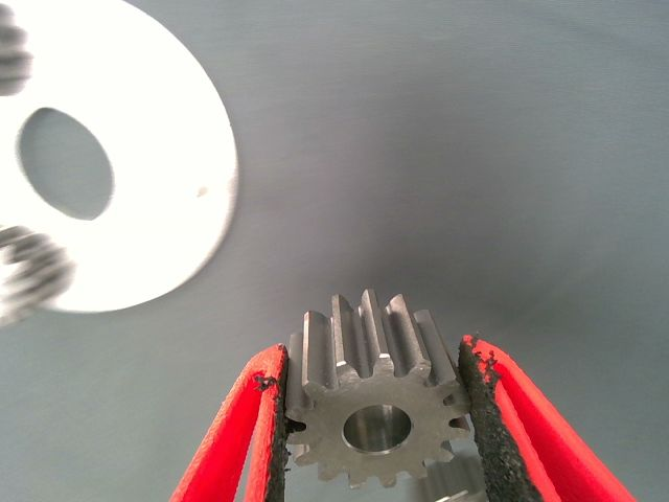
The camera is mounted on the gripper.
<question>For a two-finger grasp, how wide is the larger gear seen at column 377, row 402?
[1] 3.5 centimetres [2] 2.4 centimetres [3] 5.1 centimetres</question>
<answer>[1] 3.5 centimetres</answer>
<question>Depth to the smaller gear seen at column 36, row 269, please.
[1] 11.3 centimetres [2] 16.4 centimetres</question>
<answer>[2] 16.4 centimetres</answer>
